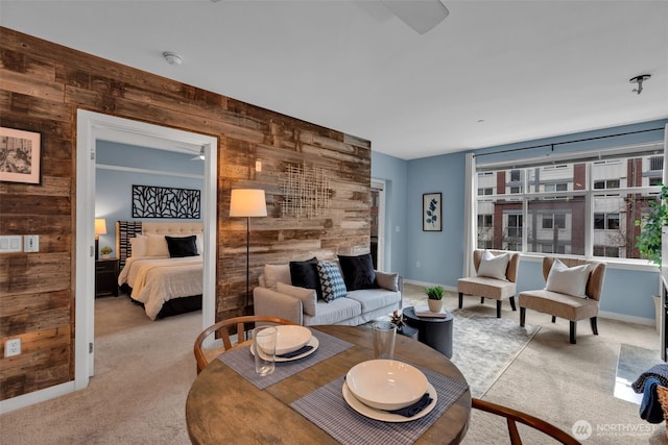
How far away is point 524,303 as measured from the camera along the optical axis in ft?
12.0

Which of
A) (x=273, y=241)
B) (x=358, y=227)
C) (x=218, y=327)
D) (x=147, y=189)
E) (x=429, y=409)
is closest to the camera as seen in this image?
(x=429, y=409)

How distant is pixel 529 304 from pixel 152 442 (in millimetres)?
3822

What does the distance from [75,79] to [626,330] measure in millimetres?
6075

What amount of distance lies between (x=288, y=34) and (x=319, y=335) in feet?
6.49

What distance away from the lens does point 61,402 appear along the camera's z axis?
84.6 inches

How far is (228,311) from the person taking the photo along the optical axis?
321 cm

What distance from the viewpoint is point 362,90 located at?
302 cm

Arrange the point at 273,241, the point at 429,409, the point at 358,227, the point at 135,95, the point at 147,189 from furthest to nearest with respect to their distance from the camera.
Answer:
the point at 147,189 > the point at 358,227 > the point at 273,241 > the point at 135,95 > the point at 429,409

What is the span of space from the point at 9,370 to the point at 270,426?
2.39 metres

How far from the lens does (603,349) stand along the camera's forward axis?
3092 mm

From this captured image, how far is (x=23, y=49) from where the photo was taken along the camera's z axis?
2.11 metres

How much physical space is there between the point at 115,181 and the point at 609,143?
756 cm

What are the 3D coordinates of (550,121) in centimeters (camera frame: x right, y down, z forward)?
(272, -127, 385)

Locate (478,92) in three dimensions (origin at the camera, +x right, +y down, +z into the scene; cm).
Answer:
(143, -129, 303)

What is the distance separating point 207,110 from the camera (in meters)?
3.03

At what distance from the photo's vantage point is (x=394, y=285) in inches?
152

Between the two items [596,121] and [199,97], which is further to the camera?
[596,121]

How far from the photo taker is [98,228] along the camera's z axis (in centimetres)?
477

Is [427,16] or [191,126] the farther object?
[191,126]

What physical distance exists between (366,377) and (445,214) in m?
5.15

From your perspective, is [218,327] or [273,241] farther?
[273,241]

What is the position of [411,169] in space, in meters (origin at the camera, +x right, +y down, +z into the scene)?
(1.59, -1.09, 6.27)
